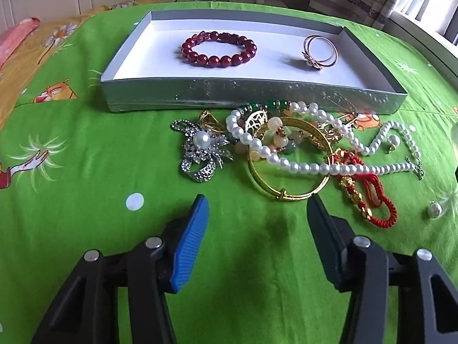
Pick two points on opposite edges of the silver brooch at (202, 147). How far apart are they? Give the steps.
Physical size: about 3.2 cm
Edges: (183, 152), (229, 142)
Apparent size = sqrt((229 - 183)^2 + (152 - 142)^2) = 47 px
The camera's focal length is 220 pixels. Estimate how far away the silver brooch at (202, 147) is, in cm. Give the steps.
Distance from the camera = focal length * physical size / apparent size = 220 * 3.2 / 47 = 15.0 cm
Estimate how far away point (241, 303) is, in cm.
9.6
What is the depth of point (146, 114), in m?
0.164
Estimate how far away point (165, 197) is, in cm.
12.7
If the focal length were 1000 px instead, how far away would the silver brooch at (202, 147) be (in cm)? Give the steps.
Distance from the camera = focal length * physical size / apparent size = 1000 * 3.2 / 47 = 68.1 cm
